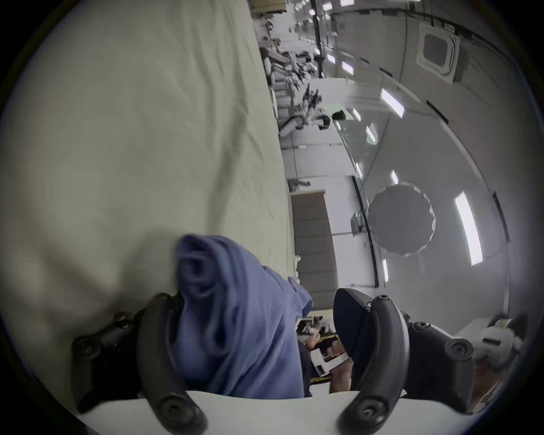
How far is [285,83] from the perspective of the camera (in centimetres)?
375.4

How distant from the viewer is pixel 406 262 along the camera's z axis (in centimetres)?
473.3

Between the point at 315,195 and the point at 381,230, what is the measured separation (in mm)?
861

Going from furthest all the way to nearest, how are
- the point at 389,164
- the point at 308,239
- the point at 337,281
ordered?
the point at 389,164
the point at 308,239
the point at 337,281

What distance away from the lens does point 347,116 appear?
3083 millimetres

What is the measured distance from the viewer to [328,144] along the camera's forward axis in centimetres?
346.7

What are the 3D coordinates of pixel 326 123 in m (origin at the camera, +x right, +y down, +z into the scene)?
(0.897, -1.558, 2.260)

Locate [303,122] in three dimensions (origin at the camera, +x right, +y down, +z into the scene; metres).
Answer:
(0.519, -1.584, 2.340)

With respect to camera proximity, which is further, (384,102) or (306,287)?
(384,102)

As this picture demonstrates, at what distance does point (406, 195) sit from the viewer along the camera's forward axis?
4.531ft

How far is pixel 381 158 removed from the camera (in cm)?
666.7

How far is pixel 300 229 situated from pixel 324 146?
290.1 centimetres

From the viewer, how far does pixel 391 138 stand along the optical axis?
212.09 inches

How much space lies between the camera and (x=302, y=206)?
1.55 metres

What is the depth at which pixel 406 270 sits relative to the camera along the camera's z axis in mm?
4649

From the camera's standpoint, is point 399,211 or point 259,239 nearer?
point 259,239

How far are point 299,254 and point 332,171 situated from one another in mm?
2373

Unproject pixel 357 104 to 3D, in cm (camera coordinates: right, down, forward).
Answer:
(334.0, -446.8, 473.5)

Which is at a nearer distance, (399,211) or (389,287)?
(399,211)

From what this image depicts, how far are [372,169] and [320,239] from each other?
8.72m

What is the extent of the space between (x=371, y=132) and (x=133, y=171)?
9.70m

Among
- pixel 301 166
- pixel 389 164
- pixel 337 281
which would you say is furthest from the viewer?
pixel 389 164

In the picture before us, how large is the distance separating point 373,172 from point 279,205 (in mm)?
9265
